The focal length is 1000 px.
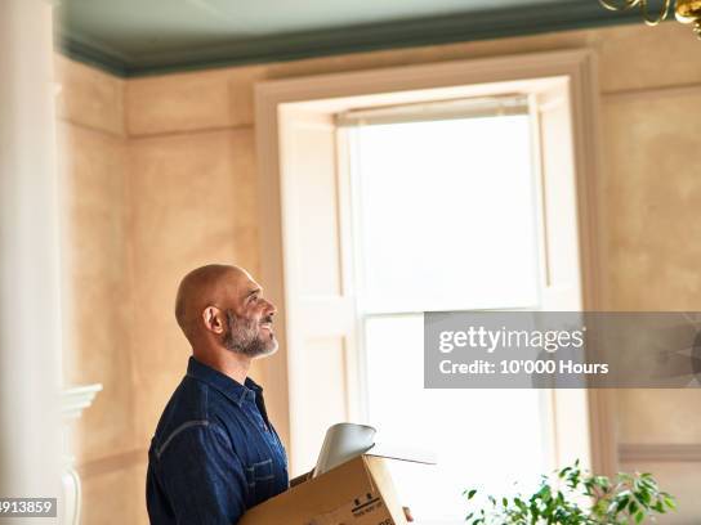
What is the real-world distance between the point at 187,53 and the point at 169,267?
110 centimetres

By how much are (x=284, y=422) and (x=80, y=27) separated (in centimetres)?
211

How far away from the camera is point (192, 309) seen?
2446 mm

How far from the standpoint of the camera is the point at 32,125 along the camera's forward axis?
1487 millimetres

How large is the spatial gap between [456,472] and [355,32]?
7.30 feet

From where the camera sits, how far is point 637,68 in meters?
4.61

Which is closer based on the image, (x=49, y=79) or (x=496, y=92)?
(x=49, y=79)

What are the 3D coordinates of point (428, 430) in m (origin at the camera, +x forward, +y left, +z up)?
(5.02, -0.39, -0.84)

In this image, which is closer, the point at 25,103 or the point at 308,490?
the point at 25,103

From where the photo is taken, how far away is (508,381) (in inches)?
194

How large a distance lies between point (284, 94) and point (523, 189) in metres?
1.28

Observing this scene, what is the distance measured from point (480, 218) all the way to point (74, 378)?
6.93 ft

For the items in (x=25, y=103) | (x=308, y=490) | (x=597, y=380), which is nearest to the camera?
(x=25, y=103)

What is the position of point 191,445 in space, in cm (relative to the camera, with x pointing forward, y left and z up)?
(219, 35, -40)

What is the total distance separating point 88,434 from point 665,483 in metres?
2.70

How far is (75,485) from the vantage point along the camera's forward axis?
165 inches

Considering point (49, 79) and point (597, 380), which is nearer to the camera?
point (49, 79)

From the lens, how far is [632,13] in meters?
4.63

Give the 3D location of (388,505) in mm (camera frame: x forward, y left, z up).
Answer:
(2105, -80, -511)

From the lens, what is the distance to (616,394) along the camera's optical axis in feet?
15.1

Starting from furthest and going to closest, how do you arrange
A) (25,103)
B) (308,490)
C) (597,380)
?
(597,380) → (308,490) → (25,103)

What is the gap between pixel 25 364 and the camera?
146 cm

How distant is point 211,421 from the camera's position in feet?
7.40
